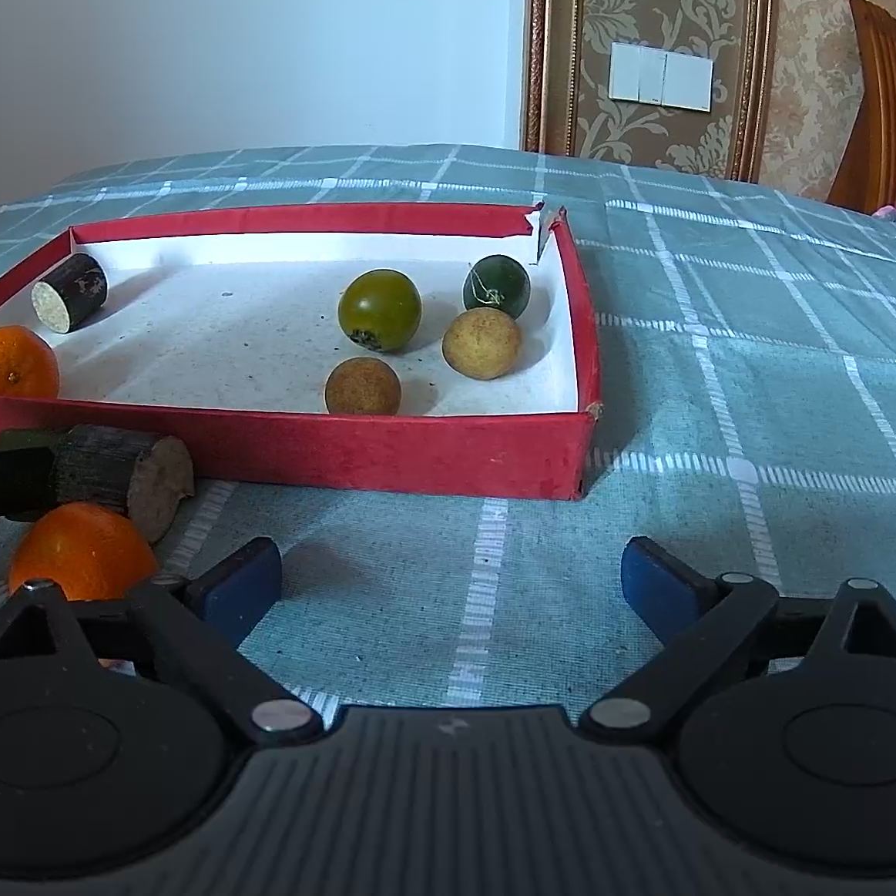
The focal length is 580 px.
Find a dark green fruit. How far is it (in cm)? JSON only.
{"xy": [378, 310], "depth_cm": 23.1}
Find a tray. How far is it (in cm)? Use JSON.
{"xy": [216, 341], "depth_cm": 25.4}
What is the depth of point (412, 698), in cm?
12.5
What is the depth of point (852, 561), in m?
0.15
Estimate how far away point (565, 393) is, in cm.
21.5
